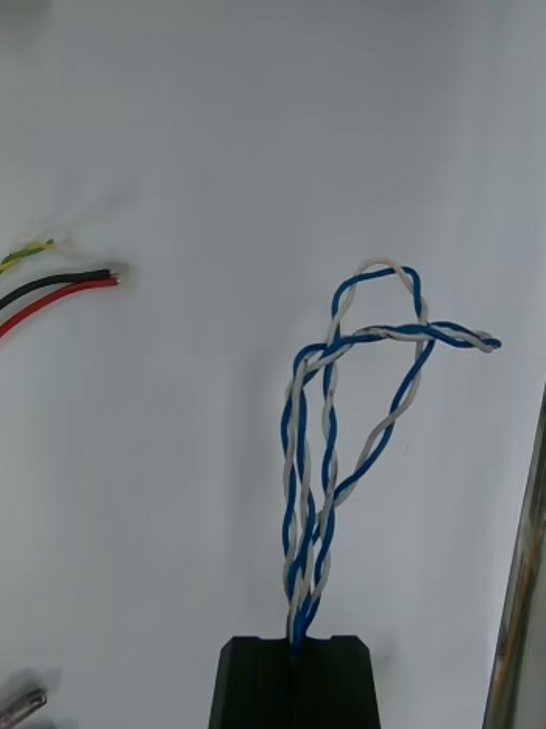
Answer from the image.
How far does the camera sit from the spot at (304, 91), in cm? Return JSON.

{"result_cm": 13.1}

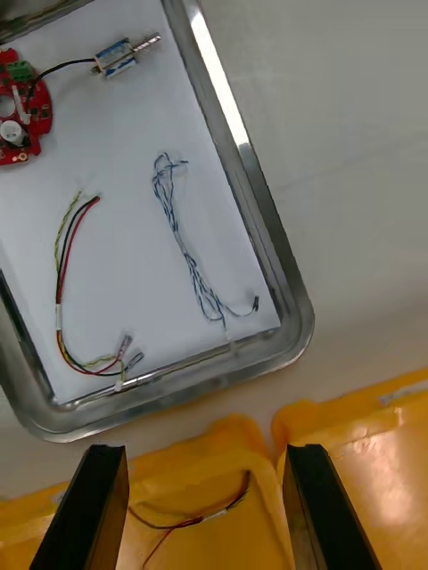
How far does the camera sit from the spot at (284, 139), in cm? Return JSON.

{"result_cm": 28.5}

